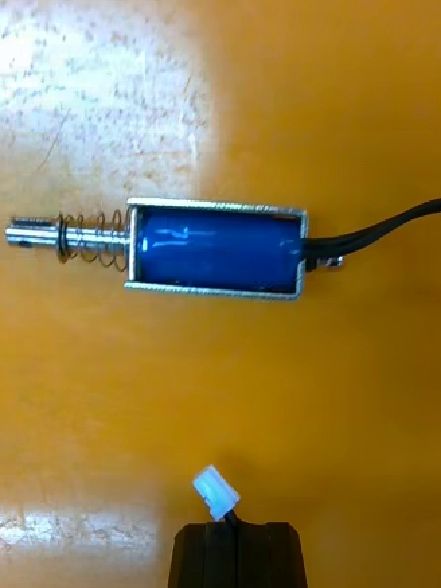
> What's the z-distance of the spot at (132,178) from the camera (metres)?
0.098
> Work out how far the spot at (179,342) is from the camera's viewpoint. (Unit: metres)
0.105
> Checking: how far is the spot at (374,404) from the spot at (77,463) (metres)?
0.063
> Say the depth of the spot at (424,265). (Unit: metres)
0.102
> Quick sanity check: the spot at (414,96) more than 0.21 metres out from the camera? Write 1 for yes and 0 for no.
0
